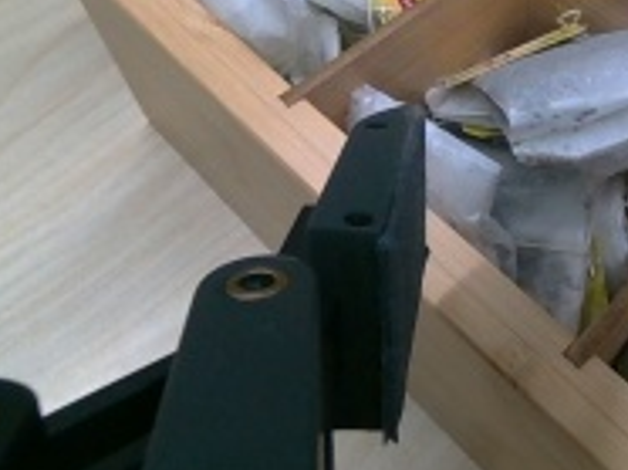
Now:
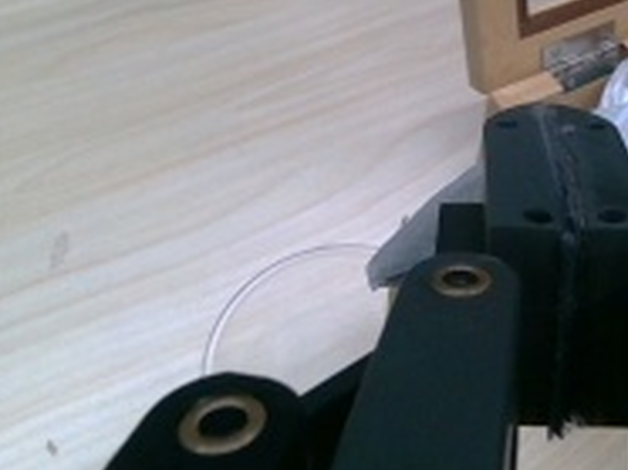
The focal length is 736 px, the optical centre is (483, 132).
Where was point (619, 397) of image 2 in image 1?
on the gripper
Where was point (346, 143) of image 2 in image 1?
out of view
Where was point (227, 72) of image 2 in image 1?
out of view
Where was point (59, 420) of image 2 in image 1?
out of view
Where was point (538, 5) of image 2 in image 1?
out of view
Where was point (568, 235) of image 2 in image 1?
on the gripper
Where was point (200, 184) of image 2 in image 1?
out of view
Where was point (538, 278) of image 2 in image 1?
on the gripper
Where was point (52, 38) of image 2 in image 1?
out of view
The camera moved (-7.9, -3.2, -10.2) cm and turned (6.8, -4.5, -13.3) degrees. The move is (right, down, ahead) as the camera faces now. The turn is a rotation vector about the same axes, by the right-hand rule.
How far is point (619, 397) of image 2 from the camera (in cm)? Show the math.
Same point in image 1: it moves with the camera, so can't triangulate
Estimated depth ≈ 8.6 cm
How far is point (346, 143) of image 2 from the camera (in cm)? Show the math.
Same point in image 1: out of view, so can't triangulate
Estimated depth ≈ 35.4 cm
